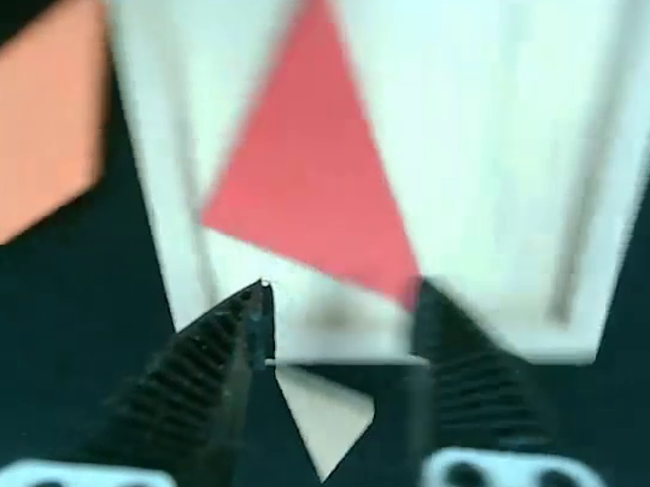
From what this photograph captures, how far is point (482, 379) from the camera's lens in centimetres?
9.9

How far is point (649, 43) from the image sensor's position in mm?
125

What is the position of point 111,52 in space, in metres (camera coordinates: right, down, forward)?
(-0.050, -0.045, 0.128)

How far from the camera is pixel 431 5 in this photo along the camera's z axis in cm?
12.1

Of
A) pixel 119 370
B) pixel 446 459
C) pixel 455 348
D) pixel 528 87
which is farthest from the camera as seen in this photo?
pixel 119 370

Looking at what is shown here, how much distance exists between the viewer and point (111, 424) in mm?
88

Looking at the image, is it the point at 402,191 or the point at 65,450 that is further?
the point at 402,191

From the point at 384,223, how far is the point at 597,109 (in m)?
0.06

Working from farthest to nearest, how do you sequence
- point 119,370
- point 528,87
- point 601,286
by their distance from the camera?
point 119,370 → point 601,286 → point 528,87

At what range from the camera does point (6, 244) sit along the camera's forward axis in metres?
0.15

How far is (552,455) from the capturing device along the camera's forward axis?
0.08 metres

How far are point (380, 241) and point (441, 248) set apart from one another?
1.7 centimetres

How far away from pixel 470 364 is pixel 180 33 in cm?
9.5

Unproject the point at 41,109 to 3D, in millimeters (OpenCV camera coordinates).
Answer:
(-68, -32, 131)

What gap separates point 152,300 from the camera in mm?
164

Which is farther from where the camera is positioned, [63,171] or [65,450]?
[63,171]

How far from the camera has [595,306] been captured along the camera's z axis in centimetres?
15.7

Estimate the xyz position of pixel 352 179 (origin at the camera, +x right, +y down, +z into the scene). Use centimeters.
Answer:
(0.7, -1.7, 14.1)

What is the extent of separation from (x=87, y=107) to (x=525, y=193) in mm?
112

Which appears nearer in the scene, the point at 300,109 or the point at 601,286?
the point at 300,109

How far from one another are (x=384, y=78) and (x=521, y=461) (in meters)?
0.09

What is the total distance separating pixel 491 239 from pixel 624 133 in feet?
0.14

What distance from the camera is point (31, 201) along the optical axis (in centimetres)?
14.3
